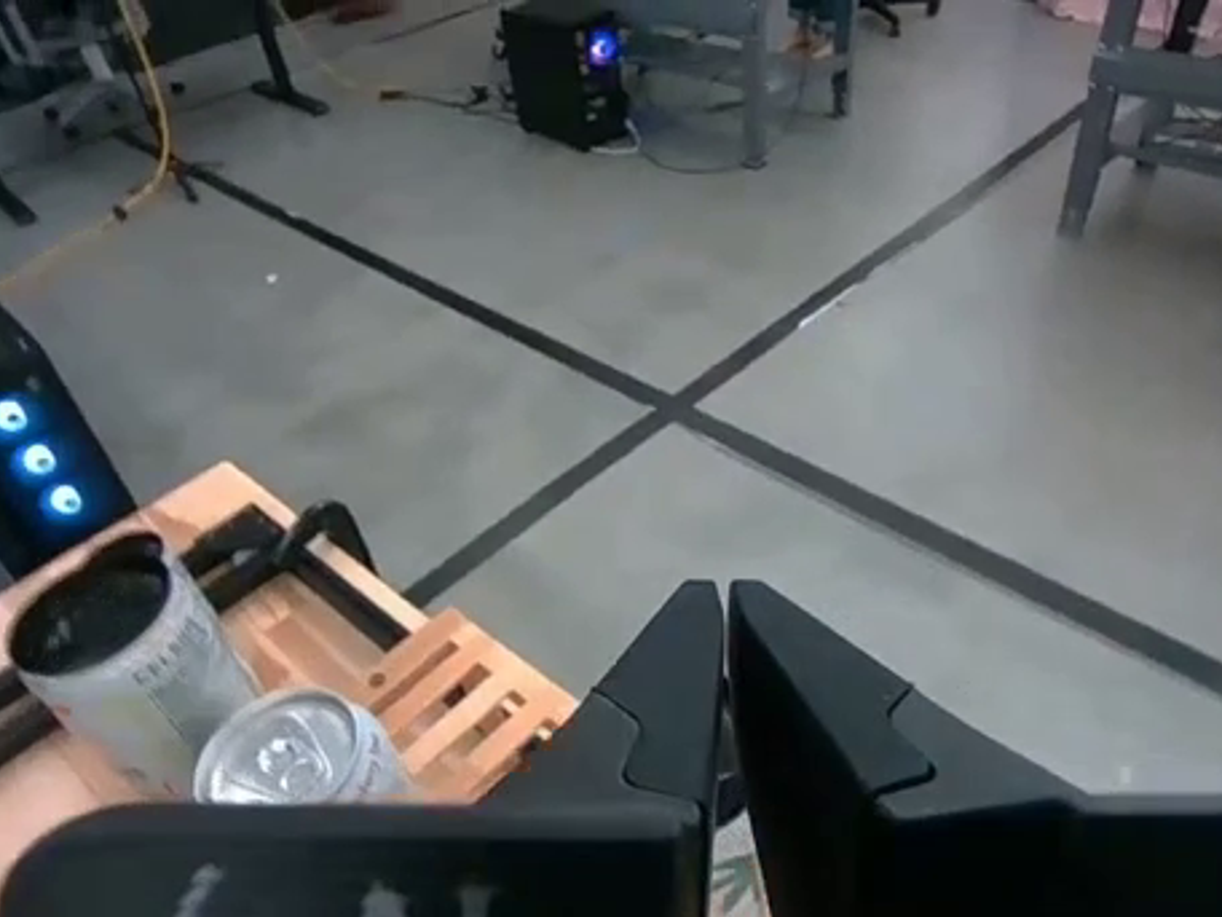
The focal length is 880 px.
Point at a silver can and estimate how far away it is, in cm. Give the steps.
Position in the image: (304, 752)
Endpoints: (207, 746), (392, 746)
Apparent size = 392 - 207 = 185 px
Physical size ≈ 6.1 cm
Distance = focal length · physical size / apparent size = 880 · 6.1 / 185 = 29.0 cm
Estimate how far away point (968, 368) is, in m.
2.253
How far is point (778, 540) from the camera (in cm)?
186.0
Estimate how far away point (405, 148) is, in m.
3.687
